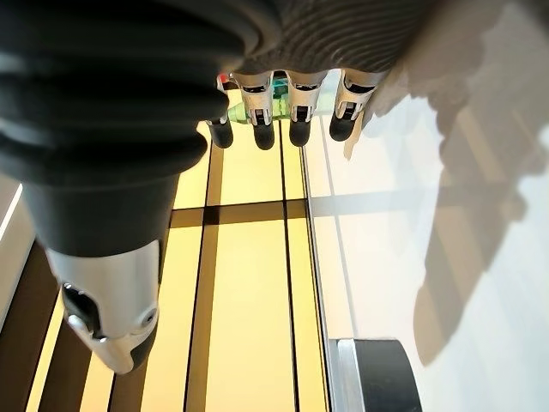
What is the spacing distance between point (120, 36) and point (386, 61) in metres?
0.085

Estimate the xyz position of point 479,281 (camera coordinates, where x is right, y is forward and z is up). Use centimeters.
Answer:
(6.3, 7.8, -1.8)

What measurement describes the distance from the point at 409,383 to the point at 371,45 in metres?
0.111

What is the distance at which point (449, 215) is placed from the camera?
0.090 meters

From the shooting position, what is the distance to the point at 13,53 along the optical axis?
45 mm

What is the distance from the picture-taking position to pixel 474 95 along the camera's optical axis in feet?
0.245

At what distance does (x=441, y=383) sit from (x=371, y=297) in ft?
0.218

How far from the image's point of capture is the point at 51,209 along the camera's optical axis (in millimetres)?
60

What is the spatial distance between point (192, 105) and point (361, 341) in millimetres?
101

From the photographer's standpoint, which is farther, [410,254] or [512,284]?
[410,254]

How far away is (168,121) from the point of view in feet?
0.196

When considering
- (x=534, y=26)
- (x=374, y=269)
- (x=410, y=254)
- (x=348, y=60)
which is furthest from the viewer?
(x=374, y=269)

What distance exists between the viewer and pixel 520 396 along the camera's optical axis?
64mm

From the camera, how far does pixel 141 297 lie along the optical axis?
80 millimetres

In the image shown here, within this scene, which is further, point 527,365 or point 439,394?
point 439,394

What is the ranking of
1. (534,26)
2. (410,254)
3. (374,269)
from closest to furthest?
(534,26), (410,254), (374,269)

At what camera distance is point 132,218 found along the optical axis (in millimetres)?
66

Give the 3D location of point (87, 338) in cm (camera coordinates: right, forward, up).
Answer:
(-5.2, 8.1, -3.6)

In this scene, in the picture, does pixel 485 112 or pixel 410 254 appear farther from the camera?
pixel 410 254

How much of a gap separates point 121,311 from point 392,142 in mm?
127

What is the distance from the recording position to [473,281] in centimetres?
8.1

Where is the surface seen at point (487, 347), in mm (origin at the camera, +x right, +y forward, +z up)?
(64, 76, -36)

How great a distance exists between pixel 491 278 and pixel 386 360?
0.046 m
